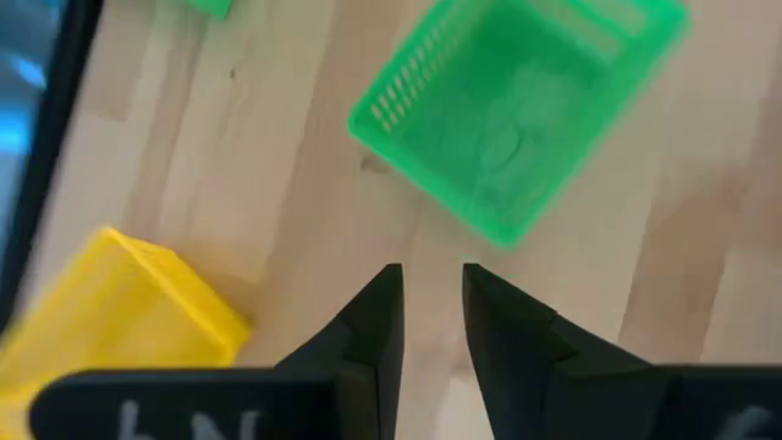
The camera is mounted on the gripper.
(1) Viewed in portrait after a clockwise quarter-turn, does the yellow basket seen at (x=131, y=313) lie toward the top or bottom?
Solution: Top.
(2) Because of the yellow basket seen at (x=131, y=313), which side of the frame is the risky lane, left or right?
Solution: Left.
